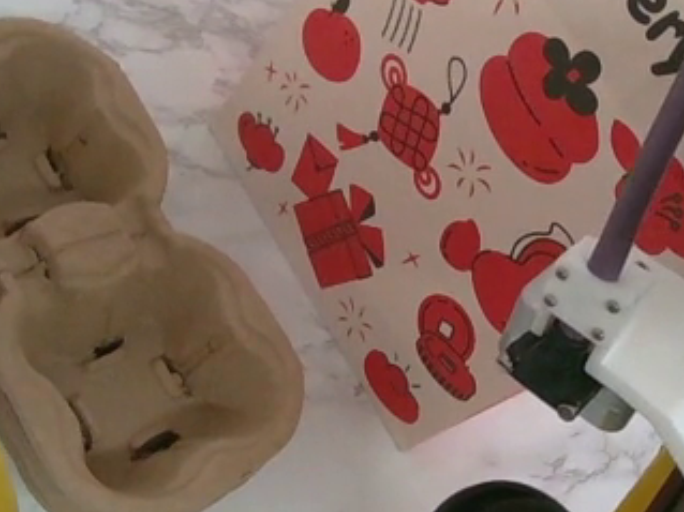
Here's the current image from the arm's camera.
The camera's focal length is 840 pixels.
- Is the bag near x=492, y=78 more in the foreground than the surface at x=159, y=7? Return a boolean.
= true
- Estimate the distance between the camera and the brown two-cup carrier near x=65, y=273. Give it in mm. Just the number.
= 322
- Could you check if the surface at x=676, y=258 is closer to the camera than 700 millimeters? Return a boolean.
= true
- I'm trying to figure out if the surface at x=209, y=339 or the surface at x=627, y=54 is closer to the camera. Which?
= surface at x=627, y=54
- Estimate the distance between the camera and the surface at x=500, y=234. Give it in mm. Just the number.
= 347
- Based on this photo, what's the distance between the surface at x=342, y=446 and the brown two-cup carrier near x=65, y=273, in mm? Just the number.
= 168
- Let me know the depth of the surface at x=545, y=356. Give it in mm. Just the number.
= 206
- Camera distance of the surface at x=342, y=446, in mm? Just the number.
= 422
